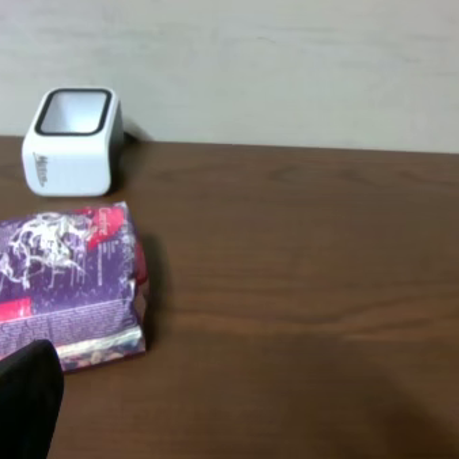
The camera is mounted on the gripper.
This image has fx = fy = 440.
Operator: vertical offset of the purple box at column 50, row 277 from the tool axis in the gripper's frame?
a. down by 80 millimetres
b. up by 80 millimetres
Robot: a
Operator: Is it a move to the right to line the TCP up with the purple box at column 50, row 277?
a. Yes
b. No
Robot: b
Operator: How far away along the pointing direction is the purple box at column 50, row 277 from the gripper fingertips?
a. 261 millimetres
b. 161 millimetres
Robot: b
